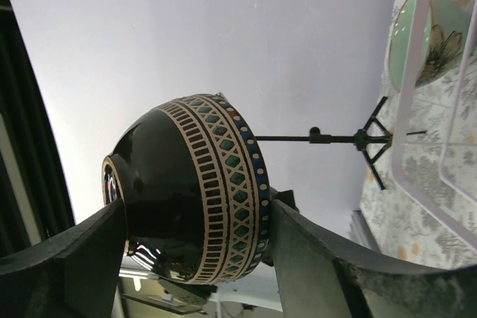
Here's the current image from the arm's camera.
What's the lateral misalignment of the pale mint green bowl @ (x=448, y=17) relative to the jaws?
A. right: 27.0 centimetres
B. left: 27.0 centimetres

A

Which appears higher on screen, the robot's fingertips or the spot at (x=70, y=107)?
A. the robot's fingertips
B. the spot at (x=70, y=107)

B

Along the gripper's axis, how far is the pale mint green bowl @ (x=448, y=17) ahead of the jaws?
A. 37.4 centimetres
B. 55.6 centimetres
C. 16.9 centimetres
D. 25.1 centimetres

D

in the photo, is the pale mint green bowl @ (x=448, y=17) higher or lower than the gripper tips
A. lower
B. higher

B

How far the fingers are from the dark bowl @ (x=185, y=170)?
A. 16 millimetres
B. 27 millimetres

B

